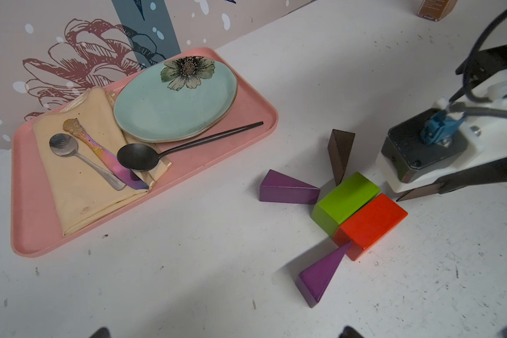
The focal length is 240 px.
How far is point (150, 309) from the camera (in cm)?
23.6
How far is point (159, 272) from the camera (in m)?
0.255
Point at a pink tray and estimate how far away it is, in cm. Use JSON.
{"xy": [37, 236], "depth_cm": 29.6}
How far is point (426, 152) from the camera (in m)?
0.146
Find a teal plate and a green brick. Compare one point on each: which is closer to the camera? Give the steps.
Teal plate: at (179, 97), depth: about 39.1 cm
Green brick: at (355, 191), depth: about 23.9 cm
Comparison: 23.9 < 39.1
Closer: green brick
